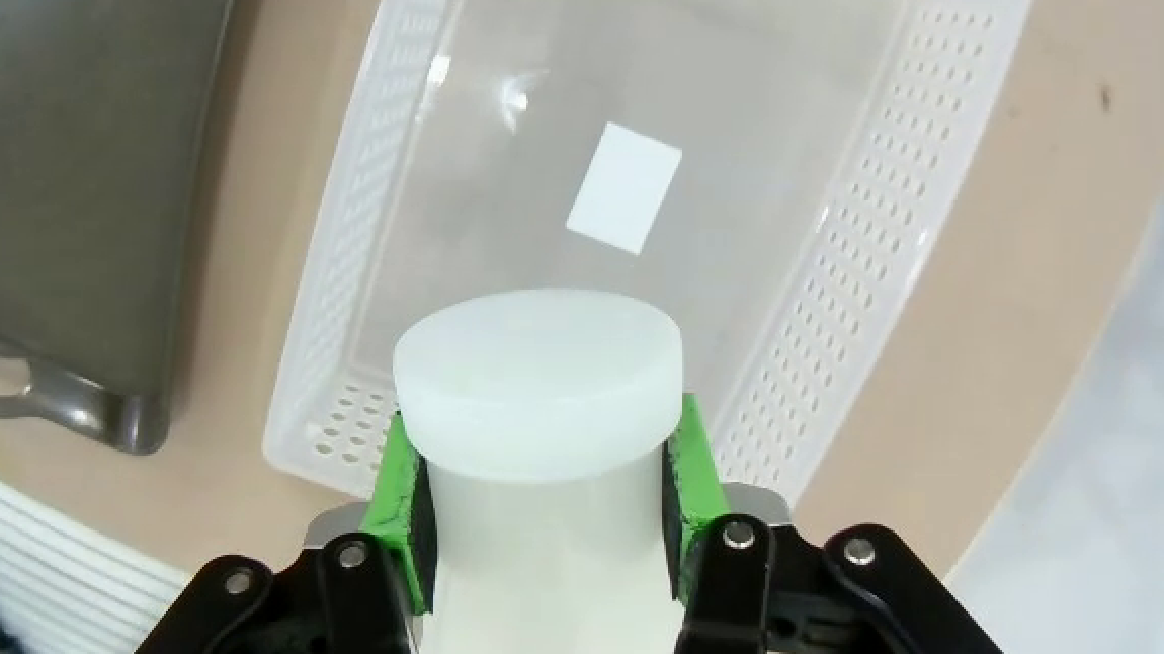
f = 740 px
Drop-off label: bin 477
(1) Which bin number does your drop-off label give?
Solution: Bin 477
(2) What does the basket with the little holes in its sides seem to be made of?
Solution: It seems to be made of translucent plastic.
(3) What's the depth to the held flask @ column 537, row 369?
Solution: 0.125 m
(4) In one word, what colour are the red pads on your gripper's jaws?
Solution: Green
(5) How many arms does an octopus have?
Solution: Eight arms
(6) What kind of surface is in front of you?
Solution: It is a plain beige or tan surface, like a tabletop.
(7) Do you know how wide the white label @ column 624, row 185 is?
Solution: 0.036 m
